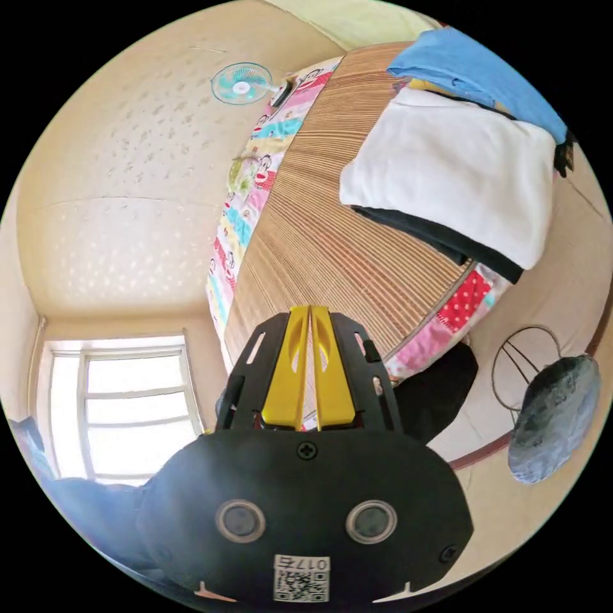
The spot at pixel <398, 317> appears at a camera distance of 35 cm.
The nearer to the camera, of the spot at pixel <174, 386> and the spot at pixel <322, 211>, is the spot at pixel <322, 211>.
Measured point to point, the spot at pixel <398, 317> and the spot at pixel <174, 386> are 221 cm apart.
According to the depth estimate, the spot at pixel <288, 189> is 62 cm from the camera.
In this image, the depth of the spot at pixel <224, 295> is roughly 128 cm.
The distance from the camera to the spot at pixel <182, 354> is 177 cm.
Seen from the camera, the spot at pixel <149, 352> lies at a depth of 162 cm.
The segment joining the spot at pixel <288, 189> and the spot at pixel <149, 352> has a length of 225 cm.
